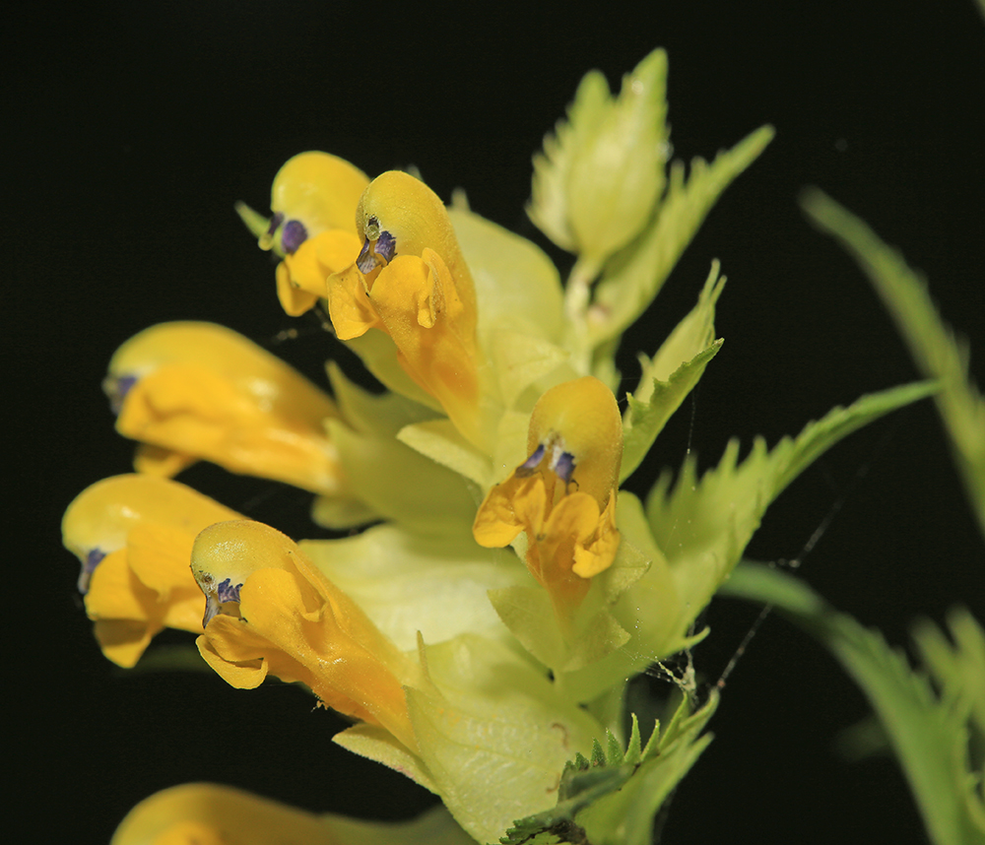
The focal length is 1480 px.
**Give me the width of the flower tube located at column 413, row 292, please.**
0.8 cm

